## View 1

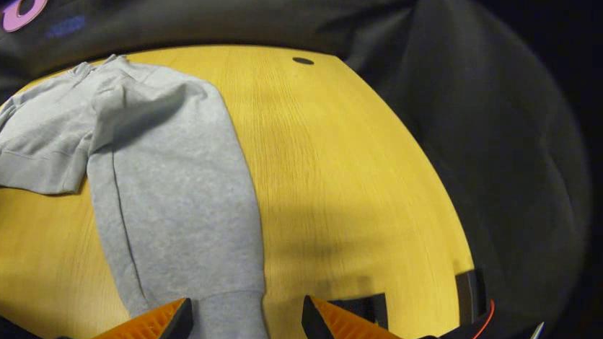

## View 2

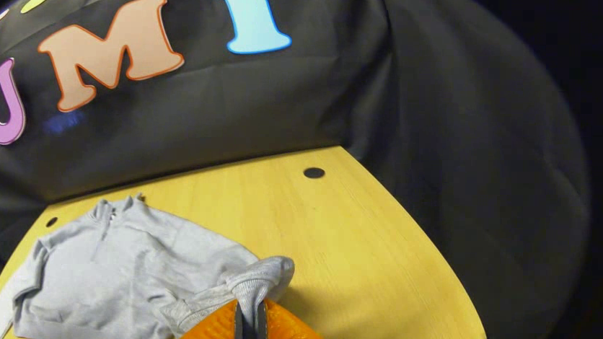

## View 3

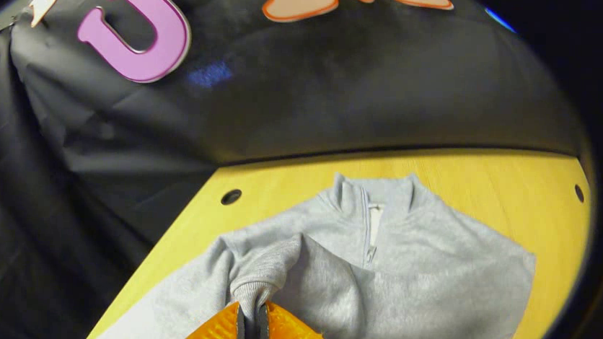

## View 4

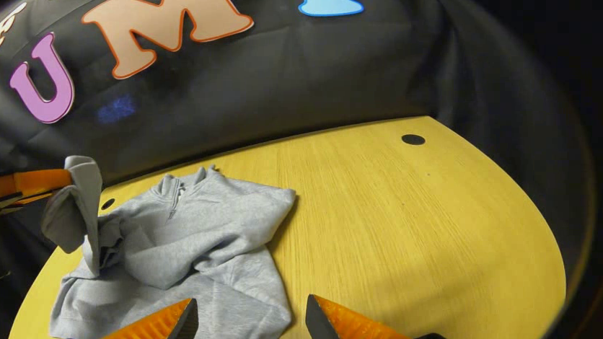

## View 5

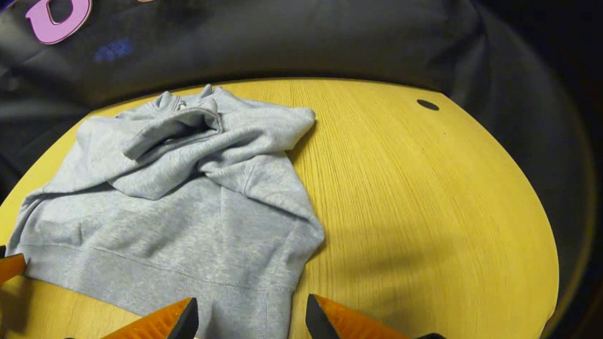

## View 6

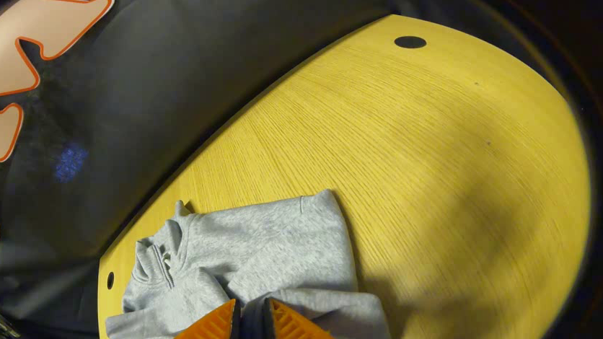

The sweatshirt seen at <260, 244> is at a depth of 217 millimetres.
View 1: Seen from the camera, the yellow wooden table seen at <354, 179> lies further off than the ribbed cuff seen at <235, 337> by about 144 millimetres.
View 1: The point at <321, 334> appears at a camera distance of 90 millimetres.
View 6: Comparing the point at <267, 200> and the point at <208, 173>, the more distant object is the point at <208, 173>.
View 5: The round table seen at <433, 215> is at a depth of 221 millimetres.
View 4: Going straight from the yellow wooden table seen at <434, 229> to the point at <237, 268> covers 265 millimetres.
